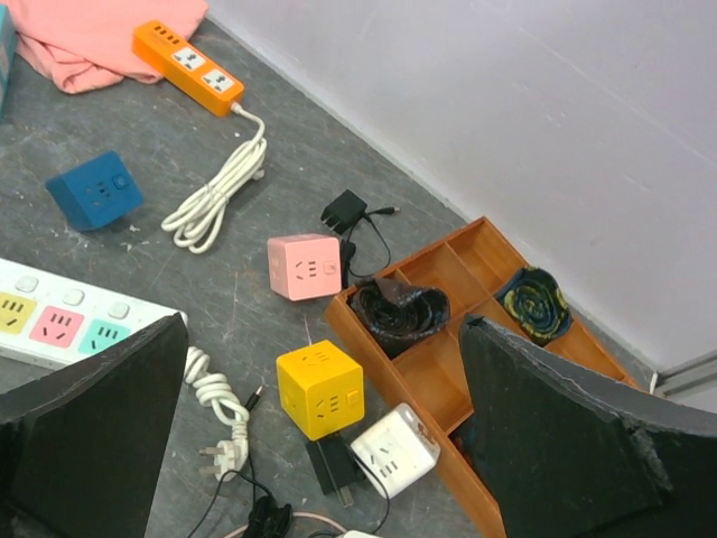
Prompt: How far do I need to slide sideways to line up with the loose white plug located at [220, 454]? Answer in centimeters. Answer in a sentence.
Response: In the left-right direction, the loose white plug located at [220, 454] is displaced from the claw by 9.1 cm to the left.

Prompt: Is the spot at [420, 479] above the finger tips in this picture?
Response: No.

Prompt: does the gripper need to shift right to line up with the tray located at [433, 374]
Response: yes

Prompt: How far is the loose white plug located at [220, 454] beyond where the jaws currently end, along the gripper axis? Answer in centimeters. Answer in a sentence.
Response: Along where the gripper points, the separation between its tips and the loose white plug located at [220, 454] is 5.8 cm.

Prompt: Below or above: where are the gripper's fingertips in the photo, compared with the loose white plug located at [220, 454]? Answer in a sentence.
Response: The gripper's fingertips appear above the loose white plug located at [220, 454] in the photo.

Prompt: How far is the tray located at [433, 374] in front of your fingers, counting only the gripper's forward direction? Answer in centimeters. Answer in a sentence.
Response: The approach-axis offset between the TCP and the tray located at [433, 374] is 16.1 cm.

